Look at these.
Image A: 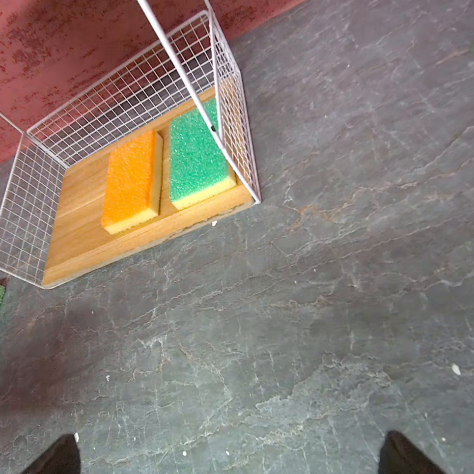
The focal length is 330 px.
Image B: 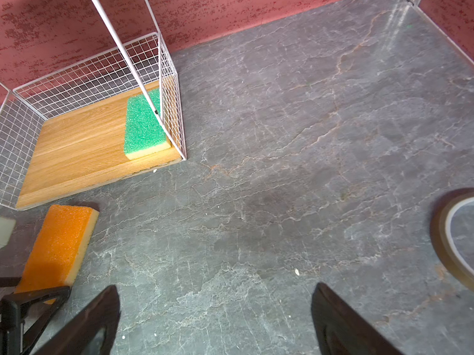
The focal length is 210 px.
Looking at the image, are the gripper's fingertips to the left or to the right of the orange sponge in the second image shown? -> right
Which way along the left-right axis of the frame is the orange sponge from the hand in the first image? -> left
